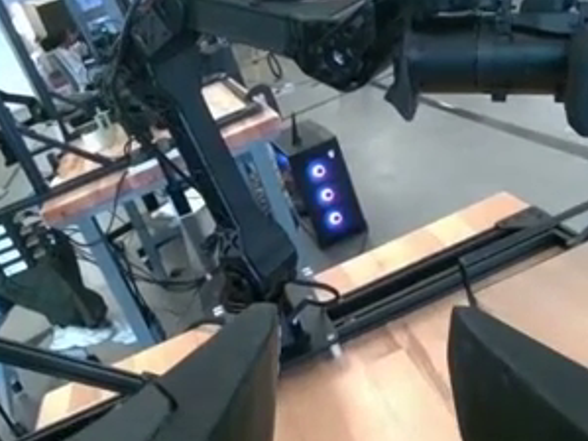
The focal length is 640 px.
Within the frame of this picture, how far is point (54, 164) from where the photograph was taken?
7.282 ft

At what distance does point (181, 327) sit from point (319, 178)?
930mm

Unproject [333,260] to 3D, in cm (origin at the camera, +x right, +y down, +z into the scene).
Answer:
(18.0, 18.2, 289.8)

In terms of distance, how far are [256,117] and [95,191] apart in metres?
0.550

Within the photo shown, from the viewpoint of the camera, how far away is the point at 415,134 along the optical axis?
3.995 metres

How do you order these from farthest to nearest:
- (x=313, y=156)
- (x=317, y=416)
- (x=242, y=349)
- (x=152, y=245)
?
(x=152, y=245)
(x=313, y=156)
(x=317, y=416)
(x=242, y=349)

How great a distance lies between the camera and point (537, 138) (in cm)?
327.7

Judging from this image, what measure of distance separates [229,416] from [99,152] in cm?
223.9

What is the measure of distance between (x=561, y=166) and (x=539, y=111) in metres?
0.830

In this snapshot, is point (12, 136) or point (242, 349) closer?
point (242, 349)

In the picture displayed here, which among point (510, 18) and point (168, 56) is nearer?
point (510, 18)

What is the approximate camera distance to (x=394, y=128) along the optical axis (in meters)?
4.240

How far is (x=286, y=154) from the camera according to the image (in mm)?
2863

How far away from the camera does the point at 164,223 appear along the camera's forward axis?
3.185 meters

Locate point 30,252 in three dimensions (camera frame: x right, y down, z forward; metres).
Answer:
(-0.821, 0.101, 2.012)

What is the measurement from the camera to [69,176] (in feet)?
6.930

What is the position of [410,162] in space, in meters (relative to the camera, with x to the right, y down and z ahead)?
(0.658, -0.329, 3.605)

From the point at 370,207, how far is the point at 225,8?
8.926 feet

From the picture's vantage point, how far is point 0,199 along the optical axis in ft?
6.666

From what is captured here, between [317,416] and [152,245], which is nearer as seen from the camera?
[317,416]

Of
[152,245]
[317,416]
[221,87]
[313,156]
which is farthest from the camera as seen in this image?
[152,245]

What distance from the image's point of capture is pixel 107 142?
2.296 m

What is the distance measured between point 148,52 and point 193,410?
0.583 metres
